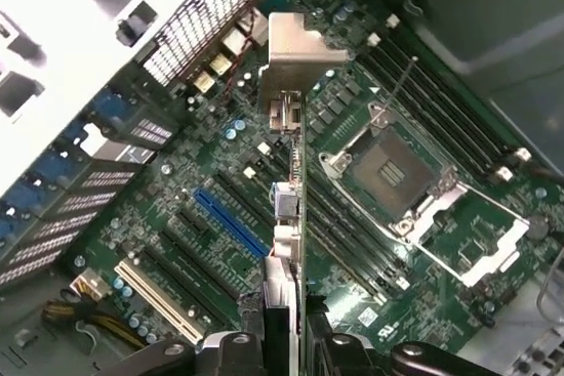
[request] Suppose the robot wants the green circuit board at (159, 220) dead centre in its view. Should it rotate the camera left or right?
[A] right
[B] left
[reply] [B] left
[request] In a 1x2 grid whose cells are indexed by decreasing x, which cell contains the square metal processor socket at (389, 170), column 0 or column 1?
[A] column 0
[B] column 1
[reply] [A] column 0
